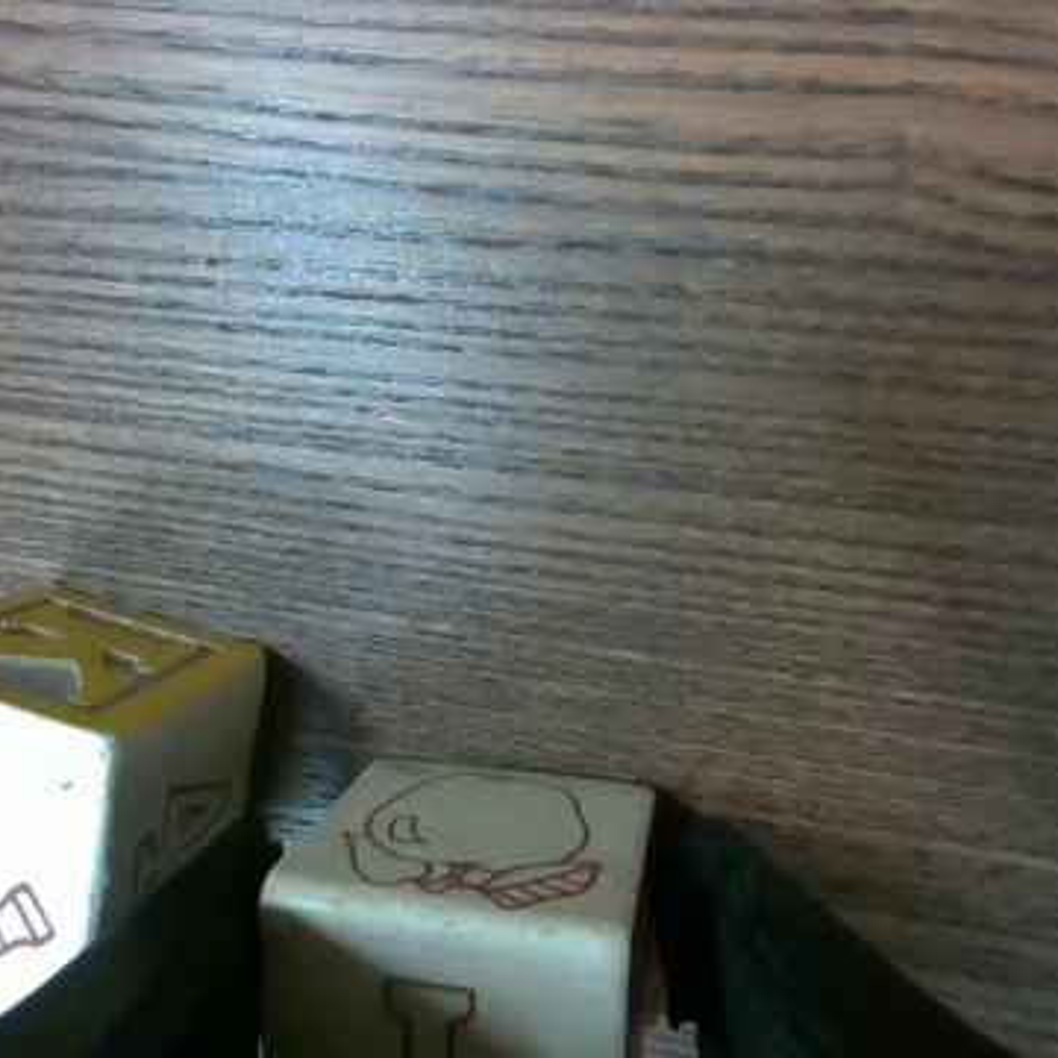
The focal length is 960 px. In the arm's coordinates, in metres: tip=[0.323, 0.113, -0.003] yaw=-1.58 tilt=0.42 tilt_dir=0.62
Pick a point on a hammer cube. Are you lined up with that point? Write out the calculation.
Hammer cube: pixel (36, 821)
Going straight down, the gripper lands at: (482, 868)
Gap right in the image ≈ -0.034 m
Gap up in the image ≈ 0.011 m
Image right, in the arm's axes = (cos(yaw), sin(yaw)) = (cos(-1.58), sin(-1.58)) = (-0.009, -1.000)
Image up, in the arm's axes = (-sin(yaw), cos(yaw)) = (1.000, -0.009)
Move = gap right × image right + gap up × image up = -0.034 × (-0.009, -1.000) + 0.011 × (1.000, -0.009) = (0.011, 0.034) m
New position = tip + move = (0.323, 0.113) + (0.011, 0.034) = (0.334, 0.147) m
Distance to move = √(0.011² + 0.034²) = 0.036 m
Lined up (within 0.02 m)? 0.036 ≥ 0.02, so no
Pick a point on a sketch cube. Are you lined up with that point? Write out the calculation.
Sketch cube: pixel (459, 897)
Going straight down, the gripper lands at: (482, 868)
Gap right in the image ≈ 0.003 m
Gap up in the image ≈ 0.007 m, ignoring height (the point only appears below the landing spot because of the viewpoint)
Image right, in the arm's axes = (cos(yaw), sin(yaw)) = (cos(-1.58), sin(-1.58)) = (-0.009, -1.000)
Image up, in the arm's axes = (-sin(yaw), cos(yaw)) = (1.000, -0.009)
Move = gap right × image right + gap up × image up = 0.003 × (-0.009, -1.000) + 0.007 × (1.000, -0.009) = (0.007, -0.003) m
New position = tip + move = (0.323, 0.113) + (0.007, -0.003) = (0.330, 0.110) m
Distance to move = √(0.007² + (-0.003)²) = 0.008 m
Lined up (within 0.02 m)? 0.008 < 0.02, so yes
